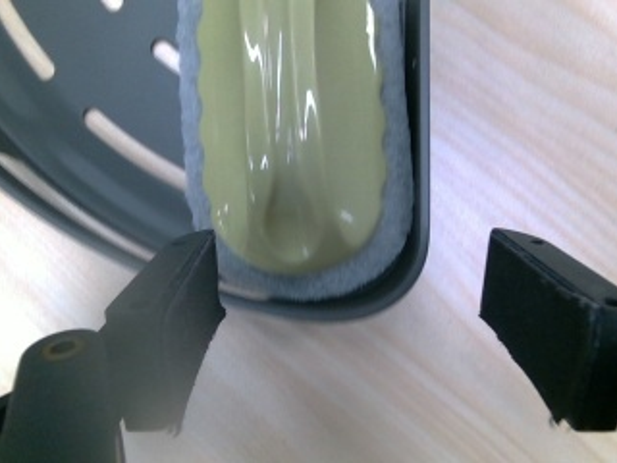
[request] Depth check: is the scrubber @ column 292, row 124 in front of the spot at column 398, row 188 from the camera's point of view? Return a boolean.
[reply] true
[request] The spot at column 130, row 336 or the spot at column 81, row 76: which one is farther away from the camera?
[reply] spot at column 81, row 76
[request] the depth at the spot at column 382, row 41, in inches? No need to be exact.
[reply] 5
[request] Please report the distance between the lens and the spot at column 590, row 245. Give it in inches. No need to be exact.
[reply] 7
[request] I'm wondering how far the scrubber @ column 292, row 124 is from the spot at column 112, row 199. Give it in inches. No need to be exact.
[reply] 4
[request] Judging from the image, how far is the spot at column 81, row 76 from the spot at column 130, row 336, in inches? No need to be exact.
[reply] 6
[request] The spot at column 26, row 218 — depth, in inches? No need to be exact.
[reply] 7
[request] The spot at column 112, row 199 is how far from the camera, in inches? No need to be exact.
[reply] 7
